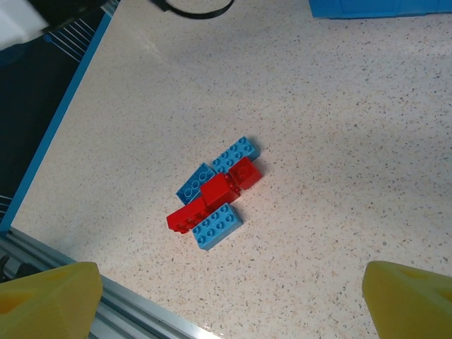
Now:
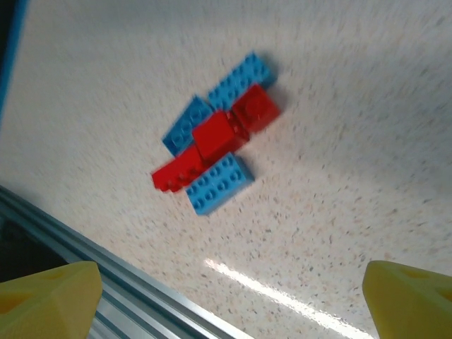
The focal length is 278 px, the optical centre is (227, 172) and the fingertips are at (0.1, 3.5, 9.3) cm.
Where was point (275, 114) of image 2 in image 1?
[258, 177]
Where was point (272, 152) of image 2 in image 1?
[256, 203]
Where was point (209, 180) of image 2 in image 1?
[210, 222]
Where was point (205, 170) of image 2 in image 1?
[207, 215]
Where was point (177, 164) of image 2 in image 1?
[187, 210]
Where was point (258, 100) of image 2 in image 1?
[247, 168]
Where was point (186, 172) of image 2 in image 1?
[194, 216]
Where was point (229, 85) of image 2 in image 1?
[227, 157]
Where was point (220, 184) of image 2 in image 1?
[218, 224]
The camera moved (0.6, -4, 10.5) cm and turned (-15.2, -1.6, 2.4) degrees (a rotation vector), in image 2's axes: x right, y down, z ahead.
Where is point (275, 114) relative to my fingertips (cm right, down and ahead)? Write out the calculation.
Same point in image 1: (258, 177)
Lens distortion: small, but the parallax is too slight for a reliable depth
Estimated depth ~ 25.1 cm
Right of the camera = (x - centre x) * depth / focal length = (275 - 227) * 25.1 / 278 = 4.3 cm
Down from the camera = (y - centre y) * depth / focal length = (114 - 172) * 25.1 / 278 = -5.2 cm
From the fingertips = (right, down, depth) - fingertips = (4.3, -5.2, 25.1) - (0.1, 3.5, 9.3) = (4.2, -8.7, 15.8) cm
Between the fingers? no
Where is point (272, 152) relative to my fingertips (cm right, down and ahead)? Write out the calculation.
Same point in image 1: (256, 203)
Lens distortion: small
Without the rotation = (256, 203) rotated by (15.2, 1.6, -2.4) degrees = (264, 127)
Disparity in y = 127 - 152 = -25 px
Pixels from centre = 127 - 172 = -45 px
Depth = (focal length * move down - pixels from centre * move ahead) / disparity = (278 * (-4) - (-45) * 10.5) / (-25) = (-1112 - (-472.5)) / (-25) = -639.5 / (-25) = 25.6 cm
Right of the camera = (x - centre x) * depth / focal length = (272 - 227) * 25.6 / 278 = 4.1 cm
Down from the camera = (y - centre y) * depth / focal length = (152 - 172) * 25.6 / 278 = -1.8 cm
From the fingertips = (right, down, depth) - fingertips = (4.1, -1.8, 25.6) - (0.1, 3.5, 9.3) = (4.0, -5.3, 16.3) cm
Between the fingers? no
